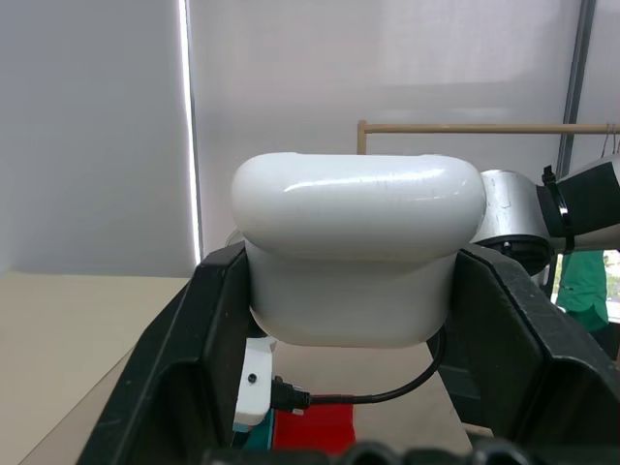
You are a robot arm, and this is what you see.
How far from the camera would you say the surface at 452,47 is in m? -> 1.017 metres
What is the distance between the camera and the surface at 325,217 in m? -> 0.074 metres
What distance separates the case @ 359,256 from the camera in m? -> 0.079 metres
